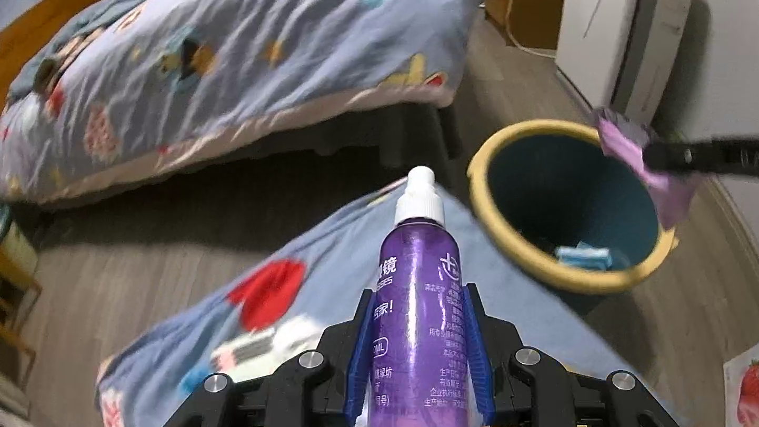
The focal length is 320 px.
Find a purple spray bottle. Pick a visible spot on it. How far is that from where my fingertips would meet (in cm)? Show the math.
Where the fingertips would meet: at (420, 301), depth ≈ 13.1 cm
Purple spray bottle: at (419, 365), depth ≈ 8.4 cm
Forward = object depth − fingertip depth = 8.4 − 13.1 = -4.7 cm
Right of the fingertips ≈ 0.0 cm
Down from the fingertips ≈ 0.6 cm
Distance = √(forward² + right² + down²) = √((-4.7)² + 0.0² + 0.6²) = 4.7 cm
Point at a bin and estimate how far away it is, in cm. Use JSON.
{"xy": [545, 186], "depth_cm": 47.7}
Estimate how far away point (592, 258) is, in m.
0.441
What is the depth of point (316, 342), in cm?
24.5
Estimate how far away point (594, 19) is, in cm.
72.1
